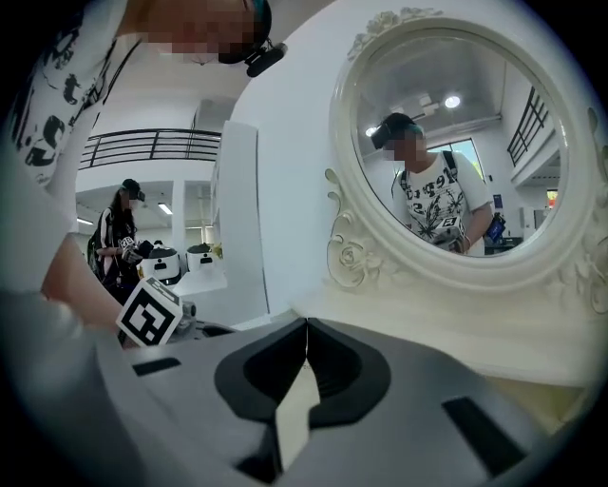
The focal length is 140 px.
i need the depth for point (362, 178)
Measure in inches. Approx. 11.2 inches.
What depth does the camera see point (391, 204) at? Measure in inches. Approx. 10.2 inches.
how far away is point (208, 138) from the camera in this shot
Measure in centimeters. Approx. 256.8 centimeters.
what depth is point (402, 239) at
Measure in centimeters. Approx. 22.2 centimeters.
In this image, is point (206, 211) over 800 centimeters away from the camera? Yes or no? No.
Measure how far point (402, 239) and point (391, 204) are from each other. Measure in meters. Approx. 0.080 meters.
